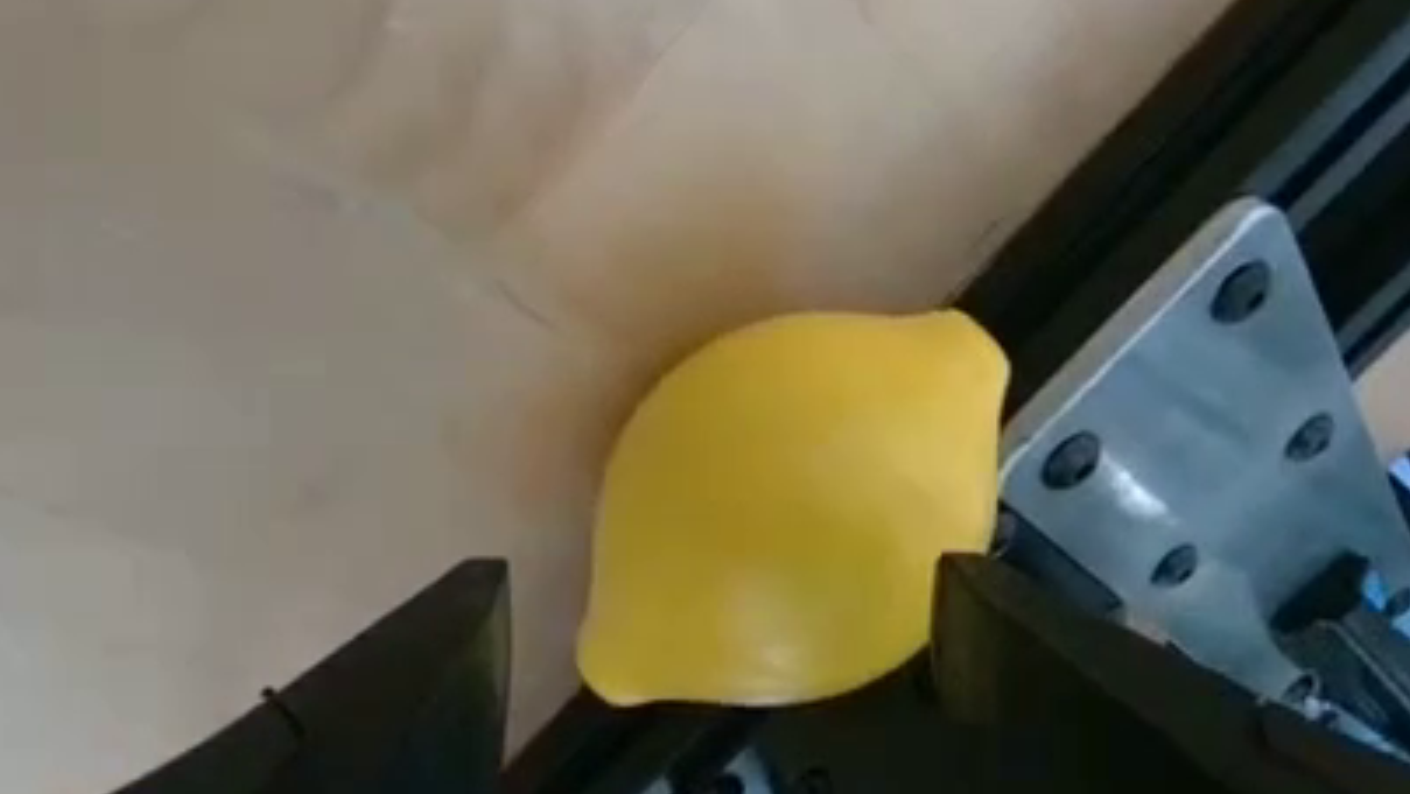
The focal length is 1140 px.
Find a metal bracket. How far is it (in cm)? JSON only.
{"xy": [1191, 470], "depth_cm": 17.2}
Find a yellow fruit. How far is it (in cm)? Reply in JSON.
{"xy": [795, 491], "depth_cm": 12.6}
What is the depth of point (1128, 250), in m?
0.148
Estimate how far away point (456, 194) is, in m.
0.118
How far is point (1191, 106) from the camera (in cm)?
15.1
